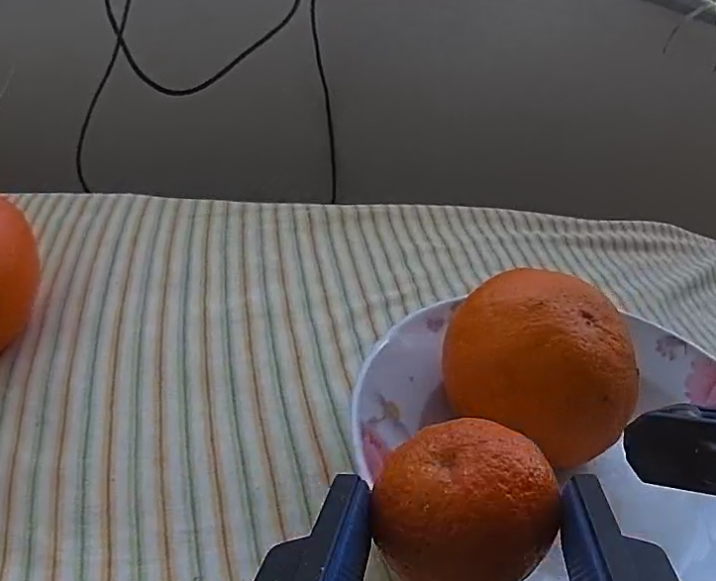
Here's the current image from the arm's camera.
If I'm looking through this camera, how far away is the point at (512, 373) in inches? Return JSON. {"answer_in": 7.1}
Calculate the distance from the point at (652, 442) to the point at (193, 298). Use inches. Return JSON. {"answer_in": 8.0}
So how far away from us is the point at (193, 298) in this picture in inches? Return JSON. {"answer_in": 10.7}
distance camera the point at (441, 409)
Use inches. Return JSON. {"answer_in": 8.4}
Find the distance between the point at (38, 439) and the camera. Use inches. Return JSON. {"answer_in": 7.6}
